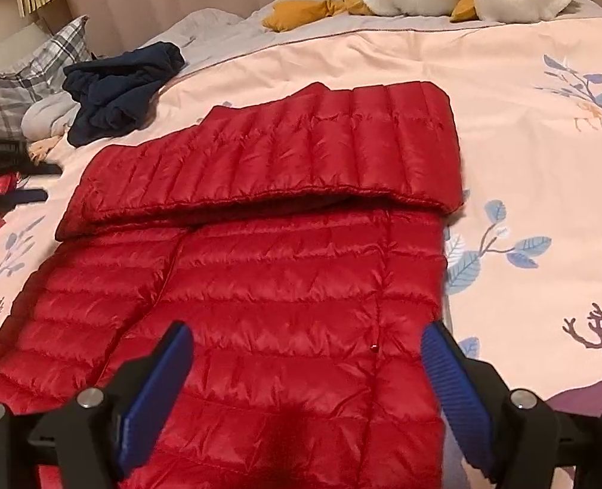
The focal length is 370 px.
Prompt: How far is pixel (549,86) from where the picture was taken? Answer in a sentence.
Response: It's 38.2 centimeters away.

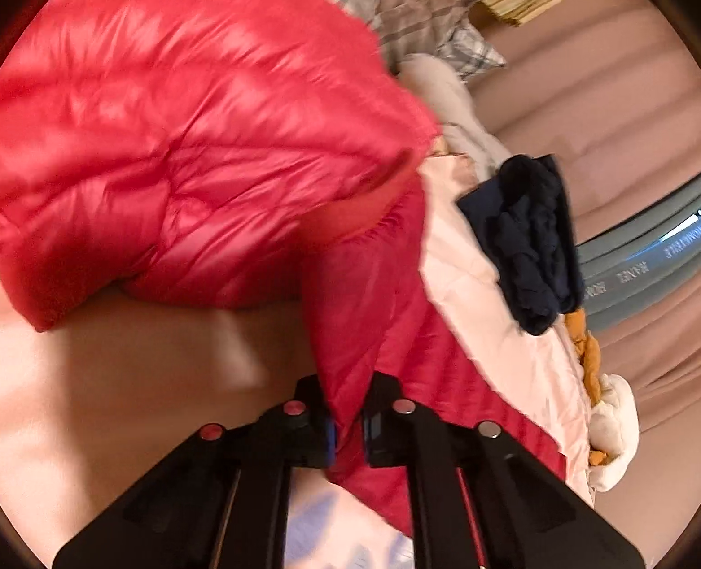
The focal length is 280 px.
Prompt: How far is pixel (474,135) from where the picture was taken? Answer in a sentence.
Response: It's 44.0 centimeters away.

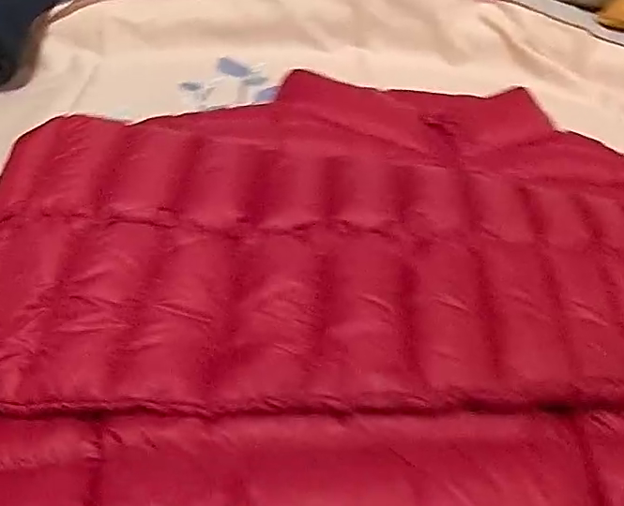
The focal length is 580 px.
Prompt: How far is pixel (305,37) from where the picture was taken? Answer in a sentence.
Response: It's 52.3 centimeters away.

